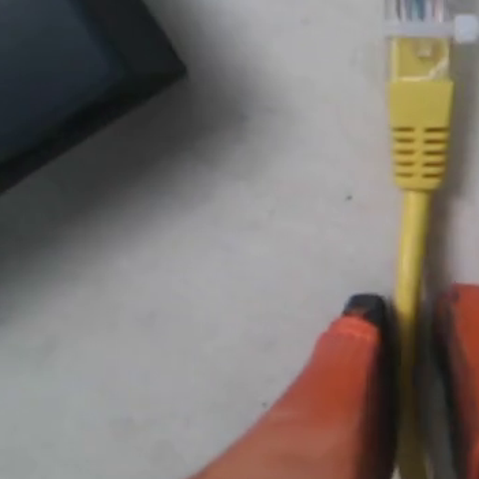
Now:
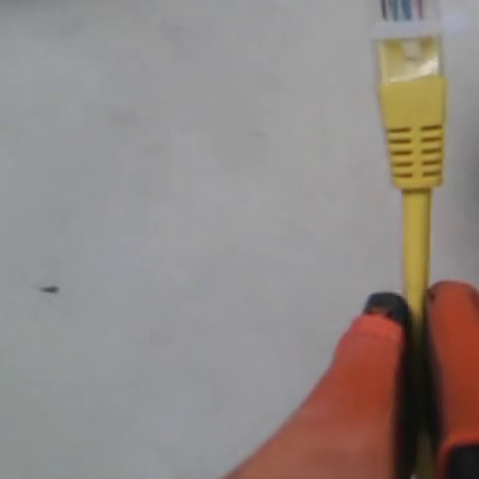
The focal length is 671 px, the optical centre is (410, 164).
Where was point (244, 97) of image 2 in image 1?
[232, 375]
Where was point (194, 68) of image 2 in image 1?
[170, 362]
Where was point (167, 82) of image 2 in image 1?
[147, 385]
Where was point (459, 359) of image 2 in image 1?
on the gripper
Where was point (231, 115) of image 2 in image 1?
[224, 398]
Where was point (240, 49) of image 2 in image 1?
[211, 327]
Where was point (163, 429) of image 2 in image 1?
out of view
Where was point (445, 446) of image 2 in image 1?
on the gripper
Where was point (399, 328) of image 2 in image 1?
on the gripper
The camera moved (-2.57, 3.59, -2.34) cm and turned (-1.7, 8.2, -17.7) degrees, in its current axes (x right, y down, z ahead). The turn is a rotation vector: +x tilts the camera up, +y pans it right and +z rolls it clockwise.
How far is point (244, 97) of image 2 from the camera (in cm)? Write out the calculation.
In image 1: (232, 375)
Lens distortion: small
Corrected for the turn = (232, 375) rotated by (1.7, -8.2, 17.7) degrees = (71, 283)
Parallax in y = 283 − 97 = 186 px
Pixels from centre = 283 − 164 = 119 px
Depth = (focal length × move down − pixels from centre × move ahead) ÷ parallax = (671 × 3.59 − 119 × (-2.34)) ÷ 186 = (2408.89 − (-278.46)) ÷ 186 = 2687.35 ÷ 186 = 14.4 cm
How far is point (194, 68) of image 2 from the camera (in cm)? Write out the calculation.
In image 1: (170, 362)
Lens distortion: small
Corrected for the turn = (170, 362) rotated by (1.7, -8.2, 17.7) degrees = (8, 251)
Parallax in x = 8 − 194 = -186 px
Pixels from centre = 8 − 410 = -402 px
Depth = (focal length × move right − pixels from centre × move ahead) ÷ parallax = (671 × (-2.57) − (-402) × (-2.34)) ÷ (-186) = (-1724.47 − 940.68) ÷ (-186) = -2665.15 ÷ (-186) = 14.3 cm
